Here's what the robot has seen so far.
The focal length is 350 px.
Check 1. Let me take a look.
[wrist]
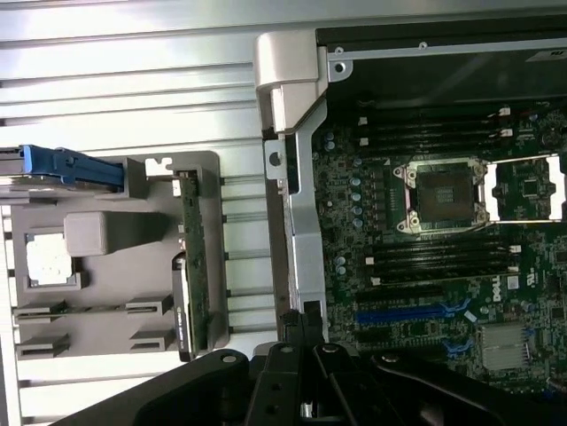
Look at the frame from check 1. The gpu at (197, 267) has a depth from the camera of 0.31 m.
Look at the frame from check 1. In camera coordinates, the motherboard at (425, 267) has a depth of 0.36 m.
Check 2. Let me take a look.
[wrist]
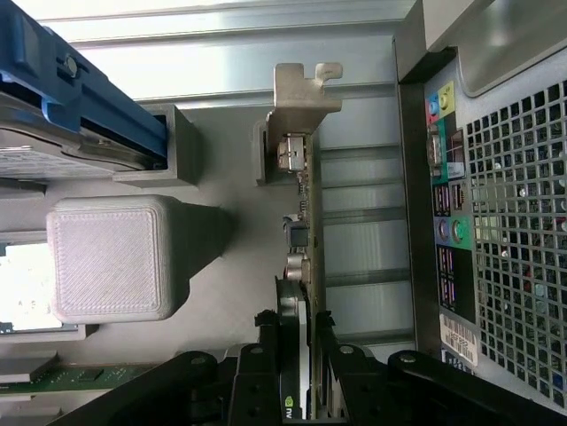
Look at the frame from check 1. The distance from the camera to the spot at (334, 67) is 0.21 m.
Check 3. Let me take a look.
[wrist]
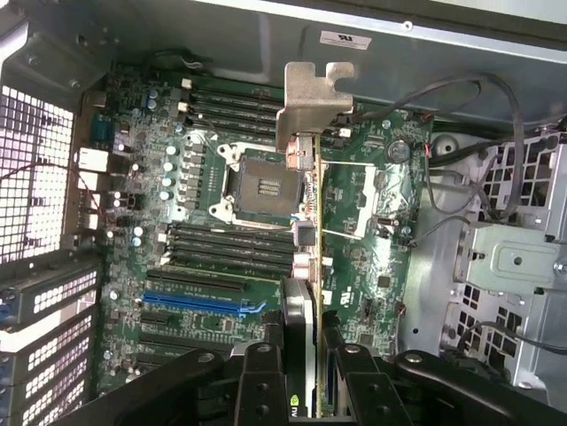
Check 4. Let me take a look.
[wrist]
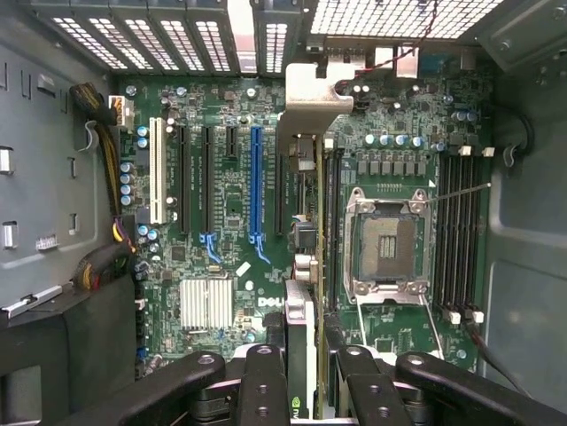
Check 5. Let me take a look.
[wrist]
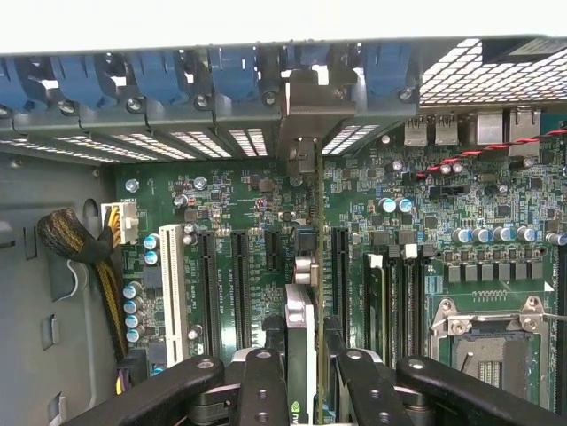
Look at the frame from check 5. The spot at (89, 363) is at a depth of 0.19 m.
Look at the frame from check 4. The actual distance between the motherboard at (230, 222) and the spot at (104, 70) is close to 0.16 m.
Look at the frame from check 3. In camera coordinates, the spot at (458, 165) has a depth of 0.35 m.
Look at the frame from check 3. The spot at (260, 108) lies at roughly 0.32 m from the camera.
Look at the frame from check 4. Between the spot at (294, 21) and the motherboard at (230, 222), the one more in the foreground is the spot at (294, 21).
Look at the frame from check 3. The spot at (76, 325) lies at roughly 0.29 m from the camera.
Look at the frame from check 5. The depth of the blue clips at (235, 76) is 0.09 m.
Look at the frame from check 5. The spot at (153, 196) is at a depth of 0.22 m.
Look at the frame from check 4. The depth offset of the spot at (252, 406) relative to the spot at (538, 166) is -0.19 m.
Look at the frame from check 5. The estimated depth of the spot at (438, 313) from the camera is 0.22 m.
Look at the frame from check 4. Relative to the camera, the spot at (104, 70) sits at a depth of 0.28 m.
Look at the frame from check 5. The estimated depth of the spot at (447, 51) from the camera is 0.10 m.
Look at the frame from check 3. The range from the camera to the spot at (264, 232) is 0.33 m.
